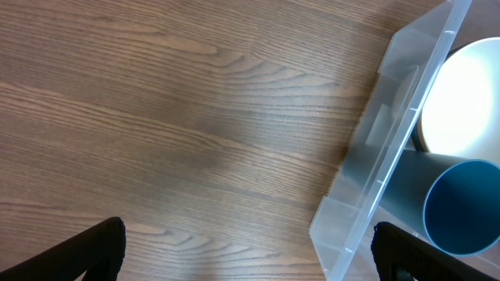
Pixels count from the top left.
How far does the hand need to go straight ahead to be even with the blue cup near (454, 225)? 12.3 cm
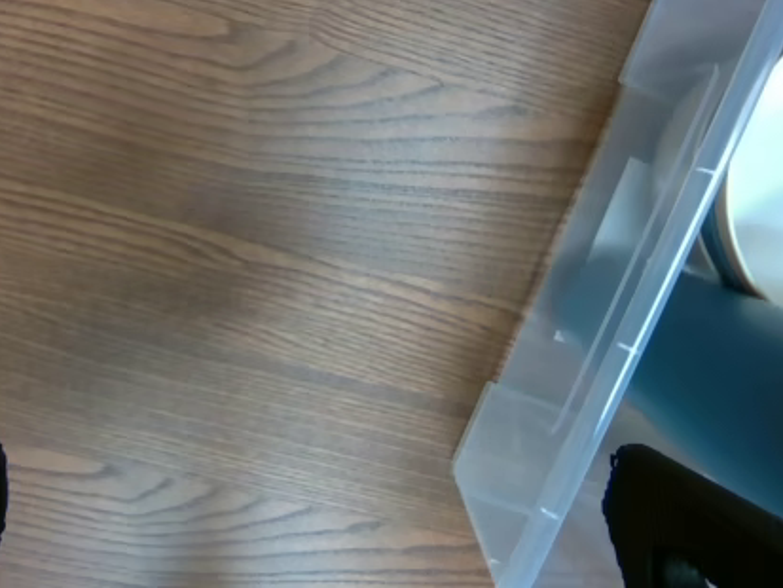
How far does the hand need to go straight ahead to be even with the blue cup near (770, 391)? 12.9 cm
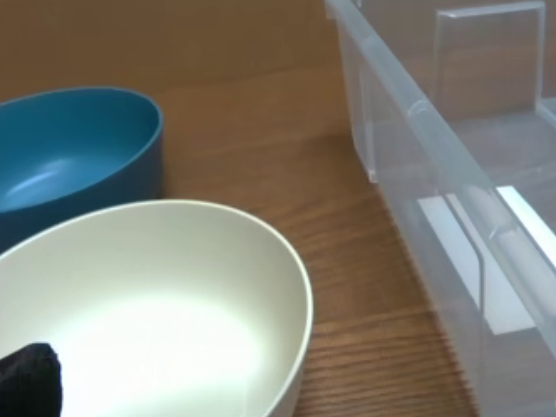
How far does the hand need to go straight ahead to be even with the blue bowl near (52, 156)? 33.3 cm
